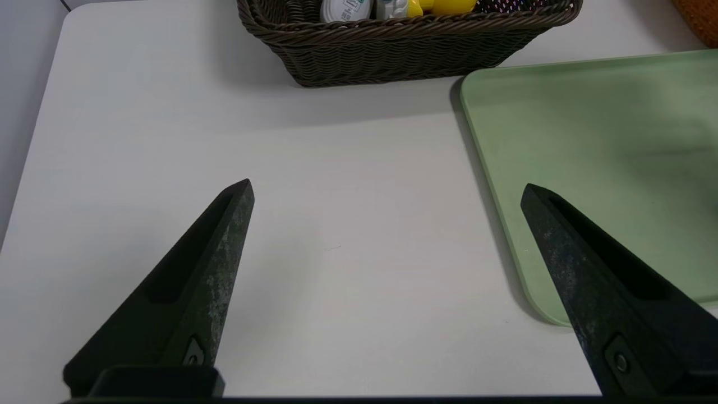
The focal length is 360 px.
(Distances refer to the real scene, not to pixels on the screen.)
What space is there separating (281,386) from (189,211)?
0.169 meters

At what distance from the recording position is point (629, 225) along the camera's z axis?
1.079 ft

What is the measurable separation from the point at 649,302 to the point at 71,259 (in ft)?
1.240

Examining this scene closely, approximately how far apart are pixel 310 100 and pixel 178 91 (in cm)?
14.1

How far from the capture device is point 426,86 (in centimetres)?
39.4

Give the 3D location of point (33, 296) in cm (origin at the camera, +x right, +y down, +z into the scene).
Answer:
(-26.1, 7.4, 28.7)

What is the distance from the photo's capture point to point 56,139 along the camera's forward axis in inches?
13.78

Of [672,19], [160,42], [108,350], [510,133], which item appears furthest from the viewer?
[672,19]

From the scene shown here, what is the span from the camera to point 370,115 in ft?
1.227

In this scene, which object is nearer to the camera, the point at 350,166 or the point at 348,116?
the point at 350,166

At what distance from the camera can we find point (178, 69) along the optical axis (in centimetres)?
39.3

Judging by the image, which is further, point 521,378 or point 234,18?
point 234,18

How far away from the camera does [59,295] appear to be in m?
0.288

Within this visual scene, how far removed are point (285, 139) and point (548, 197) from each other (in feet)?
0.931

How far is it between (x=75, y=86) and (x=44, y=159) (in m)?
0.089

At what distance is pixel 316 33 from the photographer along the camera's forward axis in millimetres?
284

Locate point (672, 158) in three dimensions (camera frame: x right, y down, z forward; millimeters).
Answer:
(318, -46, 362)

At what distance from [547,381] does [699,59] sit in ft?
1.389

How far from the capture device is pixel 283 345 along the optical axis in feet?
0.910

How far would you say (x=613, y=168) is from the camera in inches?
13.98

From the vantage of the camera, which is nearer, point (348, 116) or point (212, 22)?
point (348, 116)

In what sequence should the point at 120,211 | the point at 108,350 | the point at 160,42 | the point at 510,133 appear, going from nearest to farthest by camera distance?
the point at 108,350, the point at 120,211, the point at 510,133, the point at 160,42

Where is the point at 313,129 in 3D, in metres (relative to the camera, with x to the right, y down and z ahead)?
(-0.045, -0.075, 0.364)
